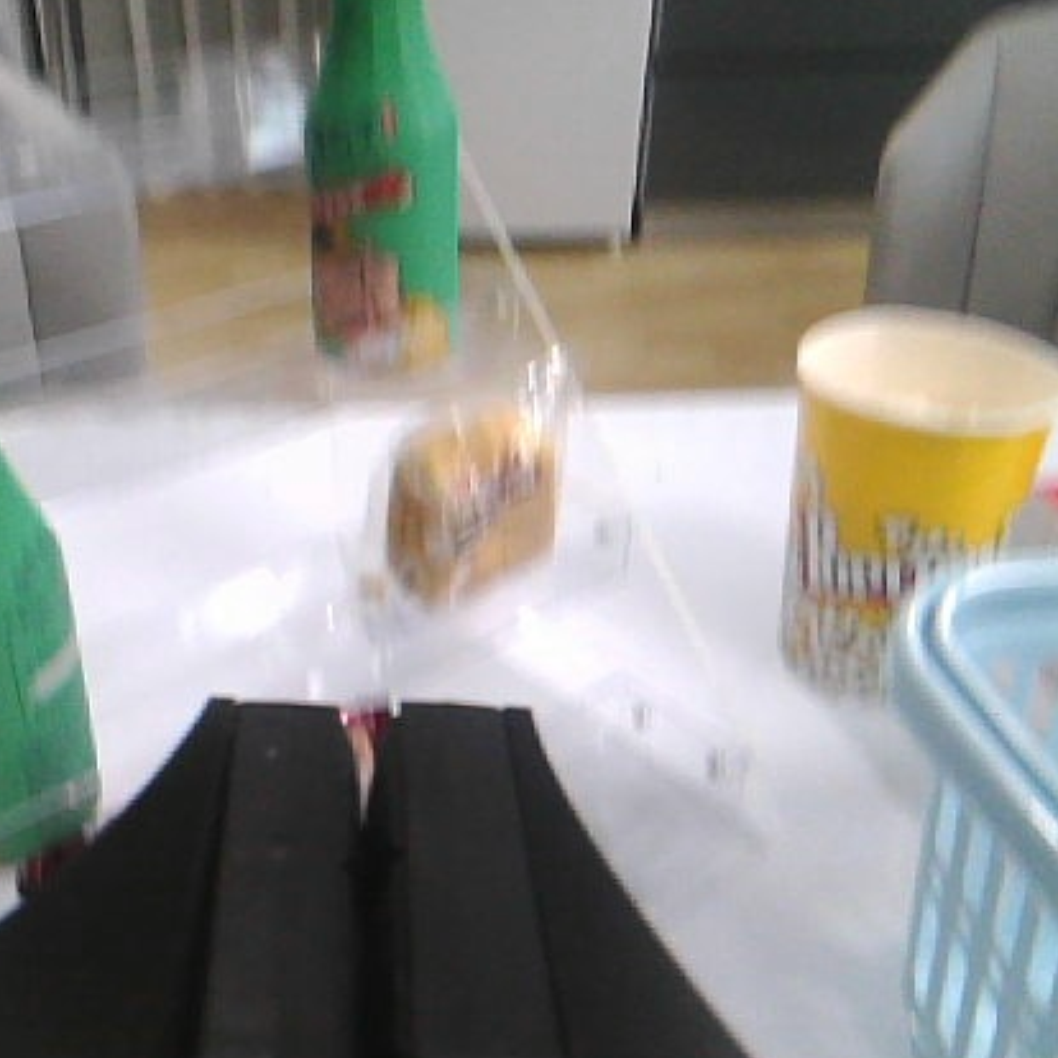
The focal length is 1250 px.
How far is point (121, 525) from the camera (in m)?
0.83
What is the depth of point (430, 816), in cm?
9.4
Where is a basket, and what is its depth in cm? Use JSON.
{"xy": [1036, 668], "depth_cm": 43.3}
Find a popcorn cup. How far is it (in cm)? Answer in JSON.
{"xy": [893, 430], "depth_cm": 55.4}
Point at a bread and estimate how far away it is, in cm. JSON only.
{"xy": [474, 476], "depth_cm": 51.5}
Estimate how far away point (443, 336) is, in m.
0.55
